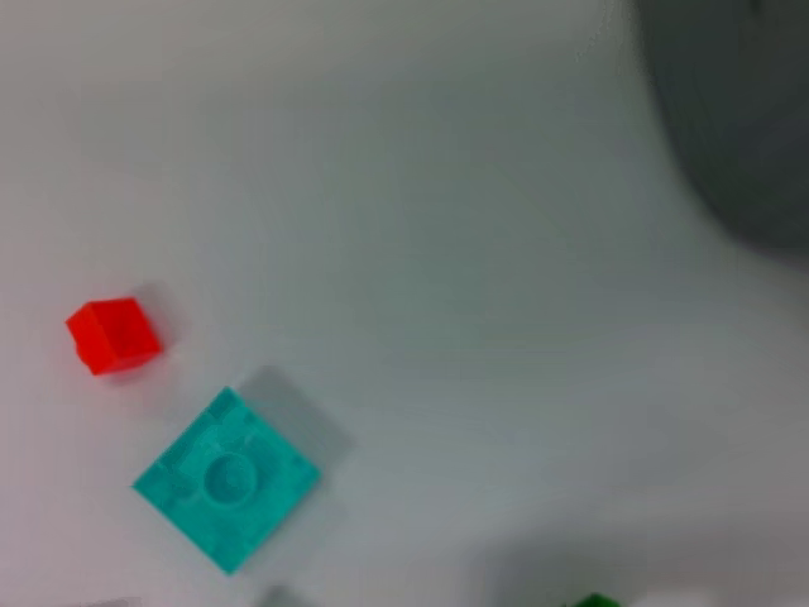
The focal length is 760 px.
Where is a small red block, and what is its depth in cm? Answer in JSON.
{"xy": [114, 334], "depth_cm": 18.8}
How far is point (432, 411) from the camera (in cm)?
20.4
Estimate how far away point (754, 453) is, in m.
0.212
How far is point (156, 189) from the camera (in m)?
0.209
